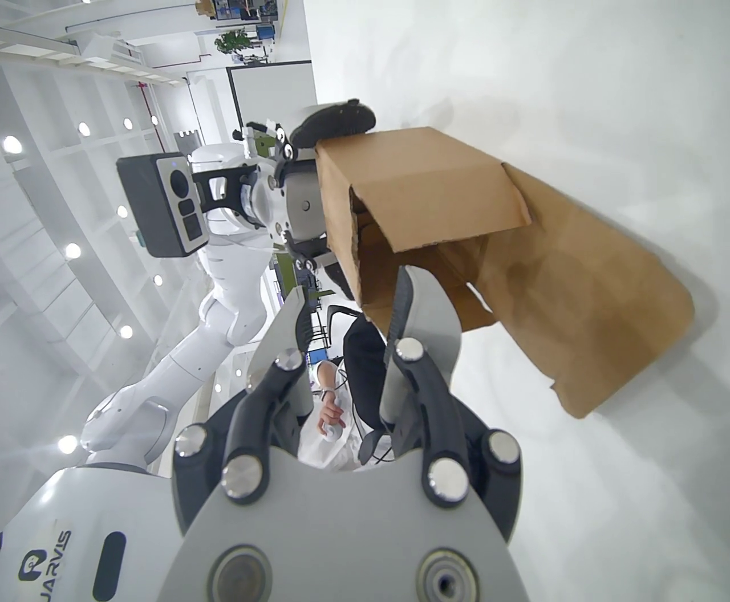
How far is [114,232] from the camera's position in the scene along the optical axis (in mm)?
4485

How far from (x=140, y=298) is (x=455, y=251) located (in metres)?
6.27

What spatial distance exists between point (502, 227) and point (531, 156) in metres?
0.04

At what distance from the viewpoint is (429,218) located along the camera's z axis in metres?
0.11

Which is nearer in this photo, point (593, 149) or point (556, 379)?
point (593, 149)

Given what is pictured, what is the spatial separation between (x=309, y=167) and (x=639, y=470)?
9.65 inches

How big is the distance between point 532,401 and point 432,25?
0.774 ft

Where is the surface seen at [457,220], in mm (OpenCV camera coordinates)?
(41, -27, 113)

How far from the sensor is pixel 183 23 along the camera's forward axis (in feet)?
11.56

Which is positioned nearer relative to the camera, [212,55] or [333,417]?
[333,417]

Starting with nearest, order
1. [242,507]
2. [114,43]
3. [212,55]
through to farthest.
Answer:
[242,507]
[114,43]
[212,55]

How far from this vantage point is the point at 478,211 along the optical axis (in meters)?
0.12

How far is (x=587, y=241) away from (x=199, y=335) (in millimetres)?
600

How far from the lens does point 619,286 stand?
9.0cm

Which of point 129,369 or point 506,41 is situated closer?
point 506,41

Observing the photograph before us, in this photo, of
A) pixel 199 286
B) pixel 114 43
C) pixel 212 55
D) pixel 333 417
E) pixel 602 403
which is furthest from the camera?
pixel 199 286

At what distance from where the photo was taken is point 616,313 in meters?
0.09

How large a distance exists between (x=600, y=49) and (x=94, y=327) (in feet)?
19.16

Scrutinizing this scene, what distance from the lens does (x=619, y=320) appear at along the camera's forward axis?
3.64 inches

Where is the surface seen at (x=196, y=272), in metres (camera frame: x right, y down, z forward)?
(-3.908, -0.311, 6.436)

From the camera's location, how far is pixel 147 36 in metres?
3.53

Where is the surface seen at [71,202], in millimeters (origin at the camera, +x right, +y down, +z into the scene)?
(-4352, -1238, 3790)

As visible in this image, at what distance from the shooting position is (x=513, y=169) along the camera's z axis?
0.12 meters
